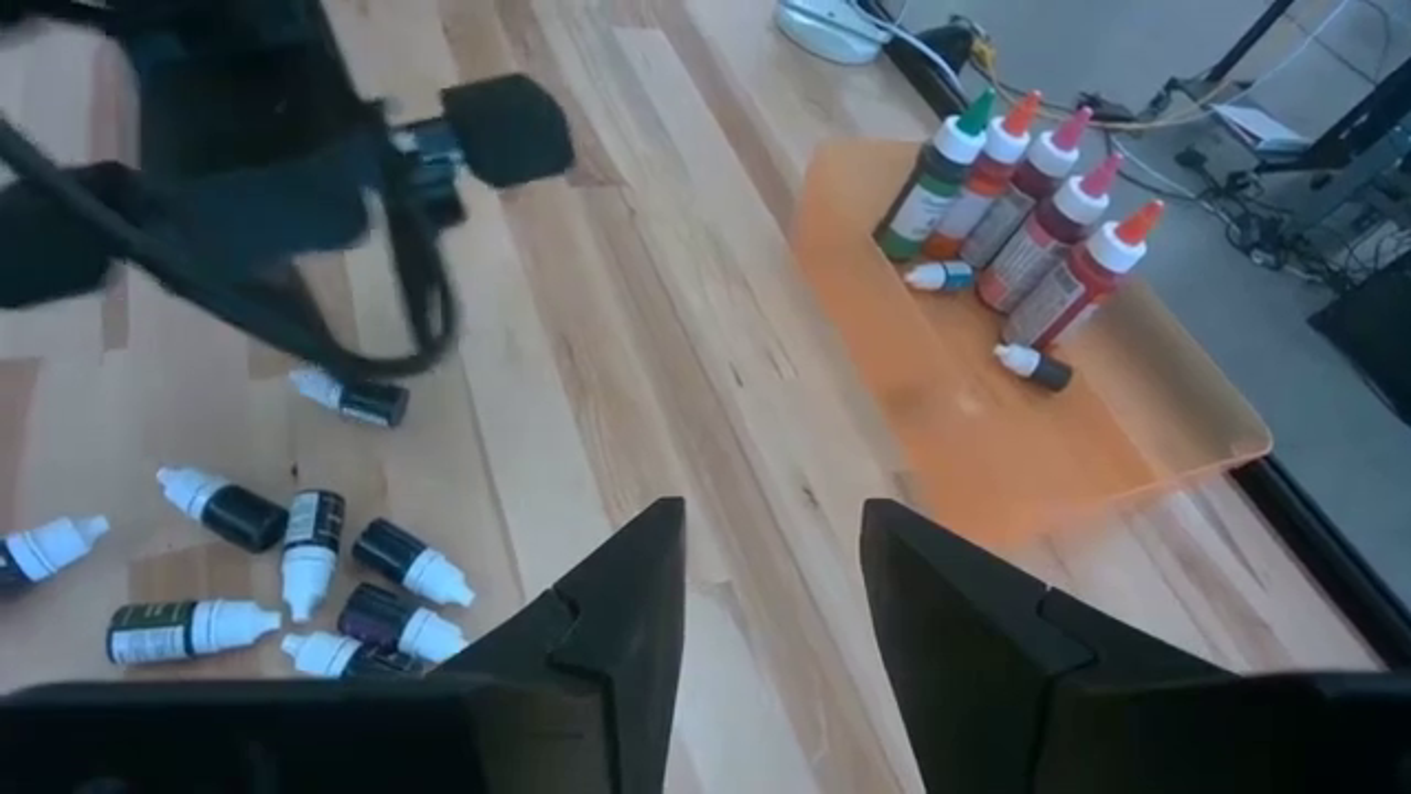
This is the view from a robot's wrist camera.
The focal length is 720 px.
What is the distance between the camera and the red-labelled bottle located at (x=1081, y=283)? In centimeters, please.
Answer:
Looks like 41.5 cm.
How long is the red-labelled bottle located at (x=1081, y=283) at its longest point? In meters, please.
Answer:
Probably 0.109 m.
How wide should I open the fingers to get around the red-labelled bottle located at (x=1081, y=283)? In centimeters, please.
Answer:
Roughly 3.0 cm.
